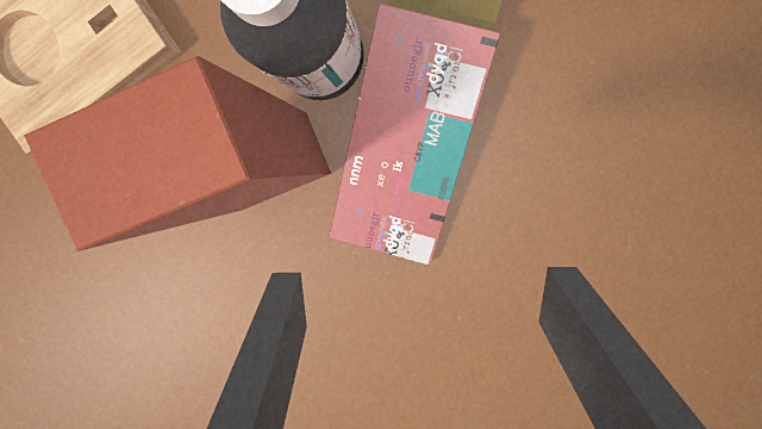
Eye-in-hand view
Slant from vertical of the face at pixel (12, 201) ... 90 degrees
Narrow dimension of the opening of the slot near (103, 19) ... 0.9 cm
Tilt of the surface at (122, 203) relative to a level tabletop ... 0 degrees
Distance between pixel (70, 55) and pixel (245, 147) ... 19.9 cm
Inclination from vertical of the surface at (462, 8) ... 90 degrees
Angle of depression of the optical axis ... 83 degrees
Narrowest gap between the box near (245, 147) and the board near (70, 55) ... 6.2 cm
